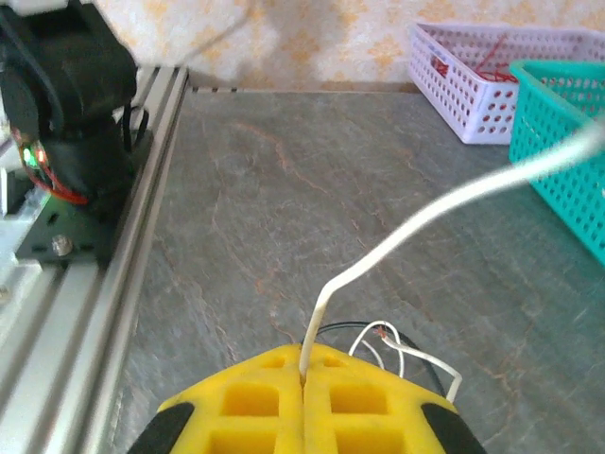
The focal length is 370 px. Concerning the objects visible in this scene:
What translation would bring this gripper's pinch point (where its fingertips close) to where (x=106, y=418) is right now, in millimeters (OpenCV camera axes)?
(-114, 75, 114)

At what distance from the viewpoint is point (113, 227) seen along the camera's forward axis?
0.307 meters

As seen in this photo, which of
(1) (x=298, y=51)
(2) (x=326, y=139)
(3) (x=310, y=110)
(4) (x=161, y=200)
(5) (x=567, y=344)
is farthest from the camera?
(1) (x=298, y=51)

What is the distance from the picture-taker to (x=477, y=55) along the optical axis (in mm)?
622

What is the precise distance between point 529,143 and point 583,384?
0.811 ft

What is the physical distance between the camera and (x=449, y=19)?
1.933 ft

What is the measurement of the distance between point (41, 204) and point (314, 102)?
353 mm

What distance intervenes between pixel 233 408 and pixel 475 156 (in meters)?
0.451

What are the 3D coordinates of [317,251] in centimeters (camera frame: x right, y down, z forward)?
(0.9, 2.3, 31.4)

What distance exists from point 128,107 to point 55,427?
24.4cm

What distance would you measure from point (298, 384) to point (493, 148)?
0.476 m

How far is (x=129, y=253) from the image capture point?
30.0 cm

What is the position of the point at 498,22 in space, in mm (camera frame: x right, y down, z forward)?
(316, -331, 600)

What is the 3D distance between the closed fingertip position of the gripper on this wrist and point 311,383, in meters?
0.024

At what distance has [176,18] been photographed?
0.544m

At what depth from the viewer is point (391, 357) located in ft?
0.813

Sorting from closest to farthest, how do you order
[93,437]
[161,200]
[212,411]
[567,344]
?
1. [212,411]
2. [93,437]
3. [567,344]
4. [161,200]

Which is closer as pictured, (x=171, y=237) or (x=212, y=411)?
(x=212, y=411)

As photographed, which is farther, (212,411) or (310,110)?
(310,110)

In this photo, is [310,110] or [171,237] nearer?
[171,237]

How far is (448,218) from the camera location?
1.176 ft

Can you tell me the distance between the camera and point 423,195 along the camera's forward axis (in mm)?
382

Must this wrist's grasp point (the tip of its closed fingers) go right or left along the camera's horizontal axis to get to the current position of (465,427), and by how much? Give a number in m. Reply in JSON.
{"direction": "right", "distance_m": 0.024}

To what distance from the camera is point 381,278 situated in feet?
0.974

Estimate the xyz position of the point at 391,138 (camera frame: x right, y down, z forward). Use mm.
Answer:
(108, -107, 465)

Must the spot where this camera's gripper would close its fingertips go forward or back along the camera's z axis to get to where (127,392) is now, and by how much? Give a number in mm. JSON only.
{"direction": "forward", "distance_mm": 126}

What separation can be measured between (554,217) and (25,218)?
0.501 meters
